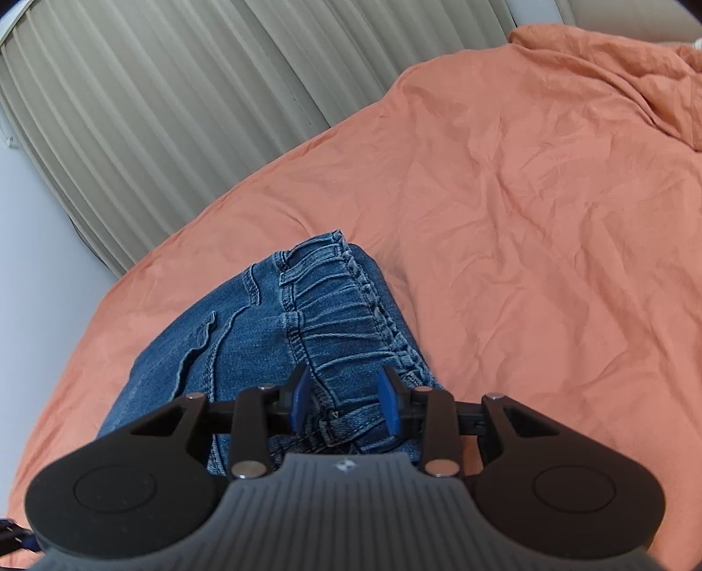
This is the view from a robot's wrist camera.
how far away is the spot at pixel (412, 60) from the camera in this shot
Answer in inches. 47 inches
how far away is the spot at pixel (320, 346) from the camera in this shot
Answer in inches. 7 inches
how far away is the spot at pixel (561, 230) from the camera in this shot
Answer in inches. 8 inches
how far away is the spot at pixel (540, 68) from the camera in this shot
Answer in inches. 16 inches
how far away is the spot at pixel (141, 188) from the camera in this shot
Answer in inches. 49 inches
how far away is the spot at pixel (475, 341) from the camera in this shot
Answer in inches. 7 inches
